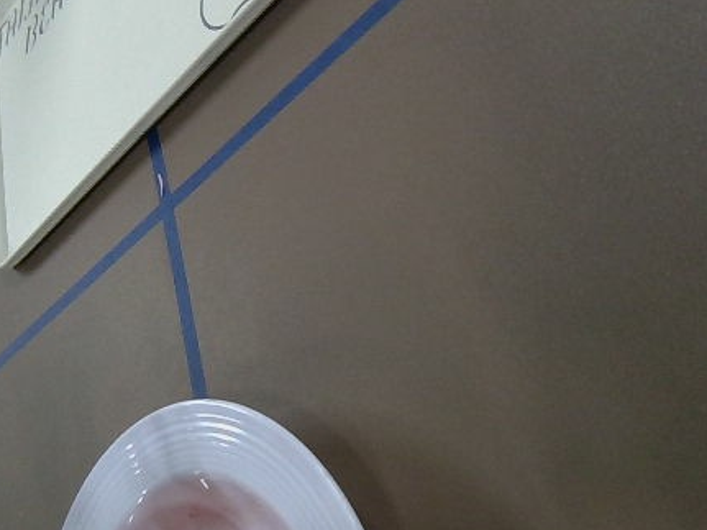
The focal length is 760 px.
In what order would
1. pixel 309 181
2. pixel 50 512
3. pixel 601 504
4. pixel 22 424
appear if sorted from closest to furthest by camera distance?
pixel 601 504 < pixel 309 181 < pixel 50 512 < pixel 22 424

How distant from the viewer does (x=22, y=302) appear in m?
0.518

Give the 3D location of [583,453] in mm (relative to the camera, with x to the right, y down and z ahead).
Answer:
(72, 60, 242)

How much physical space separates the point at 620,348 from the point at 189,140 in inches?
10.58

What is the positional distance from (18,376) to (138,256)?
146mm

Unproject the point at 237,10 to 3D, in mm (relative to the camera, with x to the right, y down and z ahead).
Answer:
(-63, -138, 414)

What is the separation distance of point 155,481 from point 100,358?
130 millimetres

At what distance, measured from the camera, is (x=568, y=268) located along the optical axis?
0.259m

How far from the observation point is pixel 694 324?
0.230 meters

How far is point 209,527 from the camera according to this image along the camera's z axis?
1.046ft

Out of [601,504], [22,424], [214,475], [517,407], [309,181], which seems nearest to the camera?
[601,504]

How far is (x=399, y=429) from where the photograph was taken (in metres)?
0.288

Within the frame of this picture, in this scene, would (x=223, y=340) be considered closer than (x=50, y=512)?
Yes

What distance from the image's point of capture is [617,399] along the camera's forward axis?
23.9cm

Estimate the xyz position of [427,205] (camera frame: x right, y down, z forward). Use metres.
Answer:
(0.029, -0.023, 0.303)

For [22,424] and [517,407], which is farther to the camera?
[22,424]

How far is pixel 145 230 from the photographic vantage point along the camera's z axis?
0.431 meters

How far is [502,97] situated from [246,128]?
147 mm

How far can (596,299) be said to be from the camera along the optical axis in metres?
0.251

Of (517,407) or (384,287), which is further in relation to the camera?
(384,287)

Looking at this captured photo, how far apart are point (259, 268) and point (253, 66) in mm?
111

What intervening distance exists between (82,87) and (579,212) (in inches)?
14.95

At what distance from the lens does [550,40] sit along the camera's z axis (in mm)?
284
